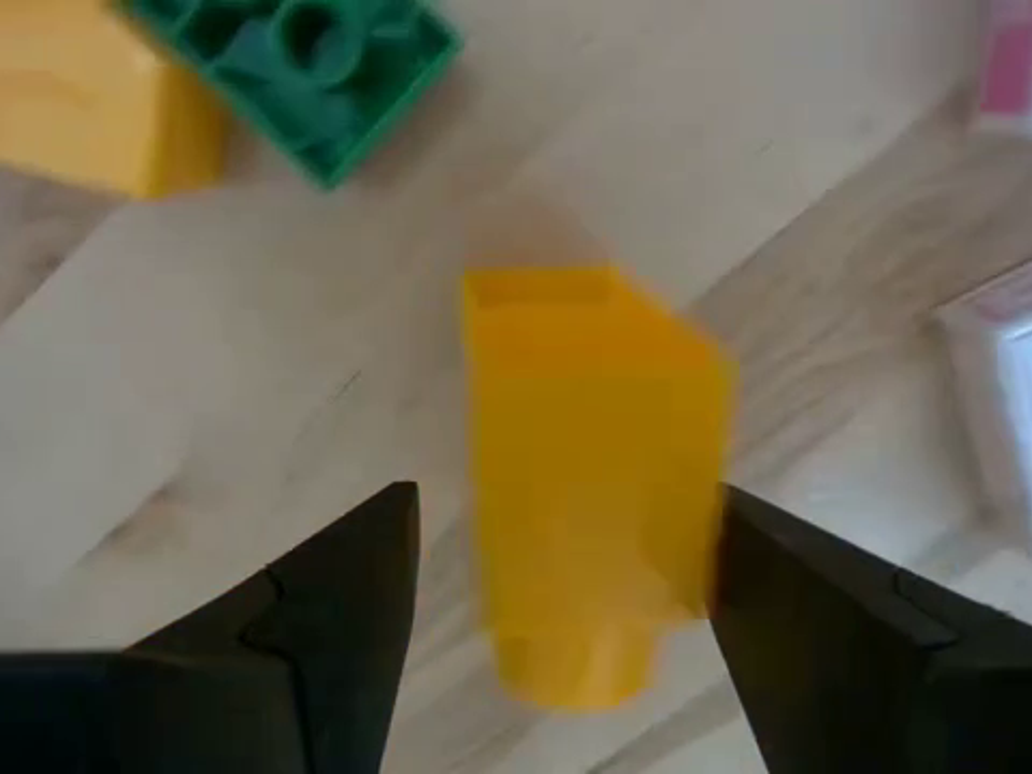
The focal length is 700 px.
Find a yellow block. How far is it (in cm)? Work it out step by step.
Position in the image: (600, 379)
Opposite edges: (476, 489), (719, 489)
Apparent size = 719 − 476 = 243 px
True size ≈ 3.1 cm
Distance = focal length × true size ÷ apparent size = 700 × 3.1 ÷ 243 = 8.9 cm
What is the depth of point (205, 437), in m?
0.146
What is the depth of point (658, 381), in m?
0.082
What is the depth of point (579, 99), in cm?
12.8
